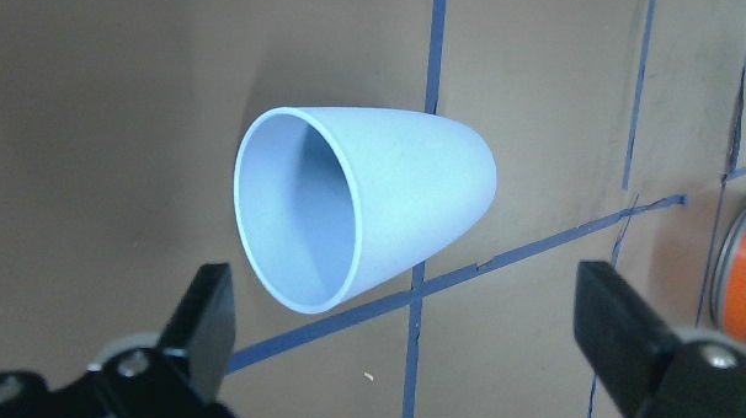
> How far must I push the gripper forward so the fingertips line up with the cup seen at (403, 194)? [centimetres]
About 5.1 centimetres.
